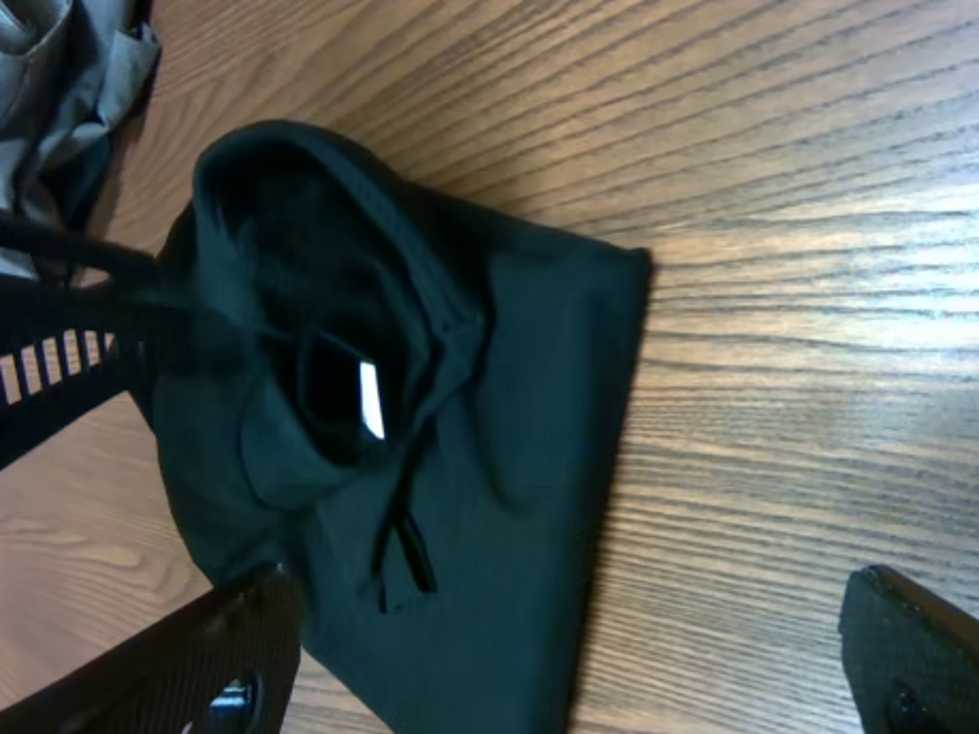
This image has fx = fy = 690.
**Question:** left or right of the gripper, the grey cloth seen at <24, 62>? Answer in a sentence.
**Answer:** The side of the gripper that the grey cloth seen at <24, 62> is on is the left.

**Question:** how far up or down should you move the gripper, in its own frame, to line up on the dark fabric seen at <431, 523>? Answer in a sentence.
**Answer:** The up/down offset of the dark fabric seen at <431, 523> from the tool axis, in the gripper's own frame, is 10.0 cm down.

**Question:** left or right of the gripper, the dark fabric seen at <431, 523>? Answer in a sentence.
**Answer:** The side of the gripper that the dark fabric seen at <431, 523> is on is the left.

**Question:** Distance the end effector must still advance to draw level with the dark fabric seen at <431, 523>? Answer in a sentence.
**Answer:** Depth-wise, along the approach, the dark fabric seen at <431, 523> lies in front of the fingers by 14.0 cm.

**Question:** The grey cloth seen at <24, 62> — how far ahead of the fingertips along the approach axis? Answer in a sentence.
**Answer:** Ignoring sideways offset, the grey cloth seen at <24, 62> is ahead of the fingertips along the gripper's pointing direction by 32.0 cm.

